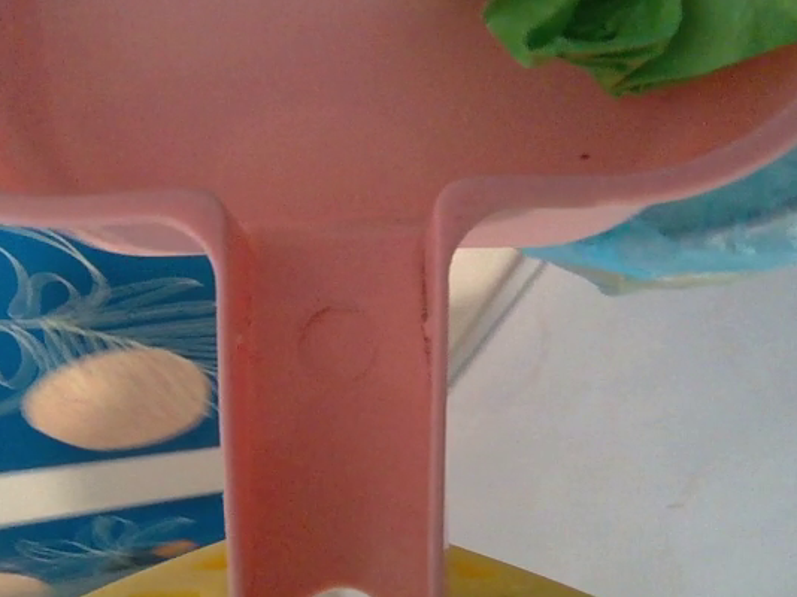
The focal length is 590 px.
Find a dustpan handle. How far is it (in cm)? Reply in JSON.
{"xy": [332, 317], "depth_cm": 7.0}
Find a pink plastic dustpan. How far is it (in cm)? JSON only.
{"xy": [321, 142], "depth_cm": 10.8}
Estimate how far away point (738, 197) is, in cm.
12.7
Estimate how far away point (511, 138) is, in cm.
10.7
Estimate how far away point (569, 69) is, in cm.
10.6
